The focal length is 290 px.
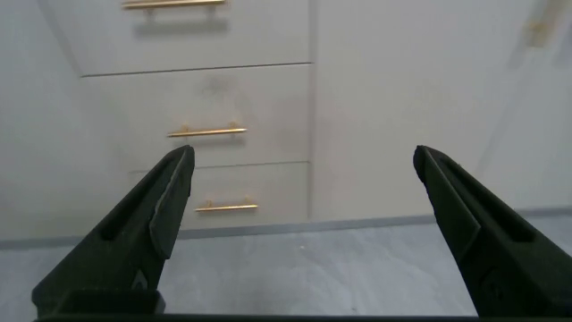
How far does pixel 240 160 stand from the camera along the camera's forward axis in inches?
26.21

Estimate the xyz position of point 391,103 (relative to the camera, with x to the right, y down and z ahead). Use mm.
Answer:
(214, -114, 588)

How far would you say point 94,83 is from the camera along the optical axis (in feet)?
1.700

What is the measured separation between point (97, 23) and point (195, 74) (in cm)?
16.0

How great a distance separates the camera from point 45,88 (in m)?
0.519

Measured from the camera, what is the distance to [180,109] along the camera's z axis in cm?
56.6

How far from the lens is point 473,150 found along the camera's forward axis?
69.8 cm

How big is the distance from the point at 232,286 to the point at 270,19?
59.2 centimetres

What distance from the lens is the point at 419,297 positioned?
0.677 m

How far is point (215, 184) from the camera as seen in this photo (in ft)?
2.337

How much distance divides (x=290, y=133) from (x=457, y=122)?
0.367m

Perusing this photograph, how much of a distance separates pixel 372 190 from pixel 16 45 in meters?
0.772

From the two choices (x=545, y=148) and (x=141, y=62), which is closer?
(x=141, y=62)

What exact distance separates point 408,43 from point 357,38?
0.093 m

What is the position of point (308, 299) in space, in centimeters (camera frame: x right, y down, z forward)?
(5.5, 33.1, 69.4)

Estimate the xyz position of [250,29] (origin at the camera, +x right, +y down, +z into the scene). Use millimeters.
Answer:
(-57, -211, 474)

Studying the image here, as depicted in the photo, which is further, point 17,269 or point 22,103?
point 17,269

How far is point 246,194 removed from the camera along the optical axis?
2.444ft

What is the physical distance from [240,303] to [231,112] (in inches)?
17.25

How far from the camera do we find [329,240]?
31.90 inches

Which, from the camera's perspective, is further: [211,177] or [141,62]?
[211,177]
